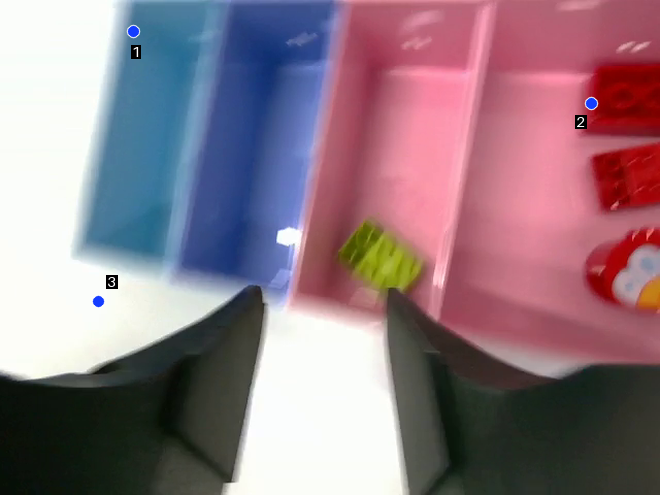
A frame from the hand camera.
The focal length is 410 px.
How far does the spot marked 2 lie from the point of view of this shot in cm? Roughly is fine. 22 cm
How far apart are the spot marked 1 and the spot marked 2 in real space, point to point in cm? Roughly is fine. 29 cm
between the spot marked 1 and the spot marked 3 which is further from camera The spot marked 3
